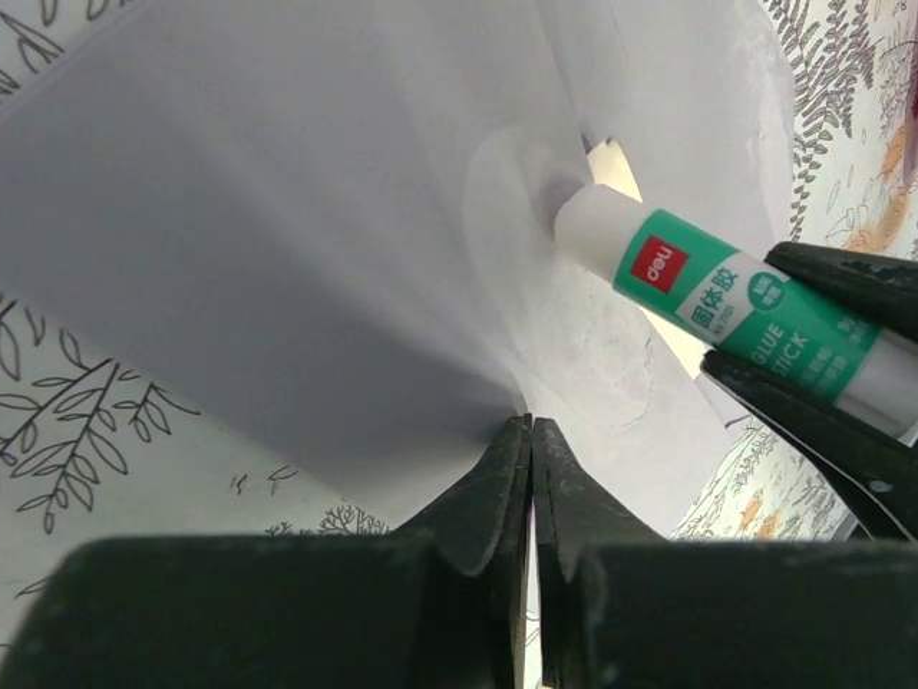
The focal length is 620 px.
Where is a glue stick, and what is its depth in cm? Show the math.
Position in the image: (706, 286)
Edges: (722, 349), (766, 265)
Apparent size = √((766 - 722)² + (349 - 265)²) = 95 px
Physical size ≈ 1.7 cm
Distance from the camera = focal length · physical size / apparent size = 620 · 1.7 / 95 = 11.1 cm
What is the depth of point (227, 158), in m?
0.089
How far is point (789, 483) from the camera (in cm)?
32.3
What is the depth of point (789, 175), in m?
0.206
